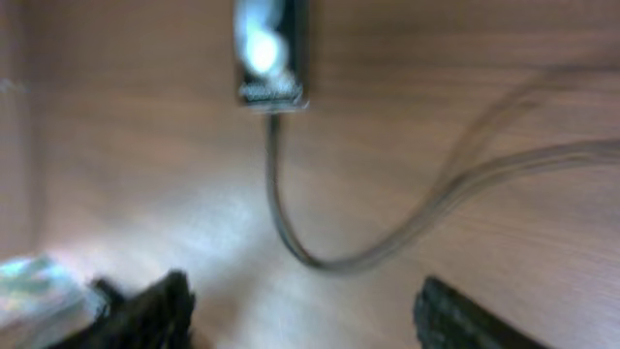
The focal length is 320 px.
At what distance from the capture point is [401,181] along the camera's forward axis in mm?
210

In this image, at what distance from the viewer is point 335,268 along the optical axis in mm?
249

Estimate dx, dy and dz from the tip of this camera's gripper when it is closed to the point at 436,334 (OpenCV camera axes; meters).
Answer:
(0.034, 0.008, -0.012)

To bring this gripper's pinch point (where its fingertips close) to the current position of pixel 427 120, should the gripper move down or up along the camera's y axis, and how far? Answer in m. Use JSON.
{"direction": "up", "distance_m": 0.068}

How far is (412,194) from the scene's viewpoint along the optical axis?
206 millimetres

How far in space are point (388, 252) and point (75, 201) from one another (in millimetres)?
603

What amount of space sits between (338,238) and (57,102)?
619mm

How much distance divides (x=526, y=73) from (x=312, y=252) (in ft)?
0.620

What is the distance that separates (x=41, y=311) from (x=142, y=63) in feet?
7.558

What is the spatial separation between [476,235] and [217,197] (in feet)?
0.785

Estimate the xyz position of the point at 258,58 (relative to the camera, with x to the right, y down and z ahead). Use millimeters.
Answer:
(-41, -96, 264)

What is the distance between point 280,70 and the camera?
9.85 inches

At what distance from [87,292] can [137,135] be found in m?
0.317

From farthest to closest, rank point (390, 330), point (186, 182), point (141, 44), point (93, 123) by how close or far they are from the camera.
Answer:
point (93, 123) → point (141, 44) → point (186, 182) → point (390, 330)

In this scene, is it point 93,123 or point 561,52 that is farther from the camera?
point 93,123

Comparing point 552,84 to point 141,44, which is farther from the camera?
point 141,44

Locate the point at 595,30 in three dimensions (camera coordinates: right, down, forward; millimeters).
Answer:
(135, -67, 147)

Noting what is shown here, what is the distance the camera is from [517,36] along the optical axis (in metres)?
0.163

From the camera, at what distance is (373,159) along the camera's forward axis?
220 millimetres

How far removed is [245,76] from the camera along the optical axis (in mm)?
277

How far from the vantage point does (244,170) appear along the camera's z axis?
29.8cm

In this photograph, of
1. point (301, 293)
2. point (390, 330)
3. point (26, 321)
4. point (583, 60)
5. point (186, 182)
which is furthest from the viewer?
point (26, 321)

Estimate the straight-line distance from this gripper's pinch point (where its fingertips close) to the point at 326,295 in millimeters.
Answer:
176

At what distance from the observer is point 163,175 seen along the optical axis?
15.16 inches

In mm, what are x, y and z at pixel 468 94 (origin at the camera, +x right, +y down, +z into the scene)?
(93, -45, 180)

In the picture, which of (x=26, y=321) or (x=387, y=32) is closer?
(x=387, y=32)

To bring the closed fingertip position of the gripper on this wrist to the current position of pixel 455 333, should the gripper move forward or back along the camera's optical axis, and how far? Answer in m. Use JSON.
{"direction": "back", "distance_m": 0.023}
